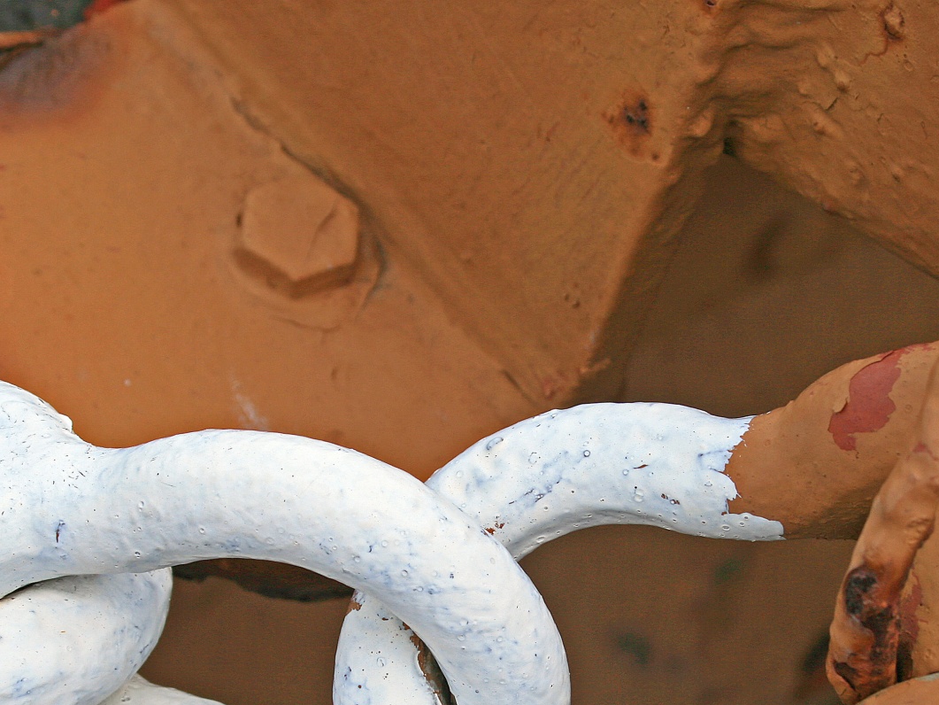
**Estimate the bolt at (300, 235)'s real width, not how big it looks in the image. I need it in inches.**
Maybe 0.8 in.

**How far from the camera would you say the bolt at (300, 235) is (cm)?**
Roughly 37.1 cm.

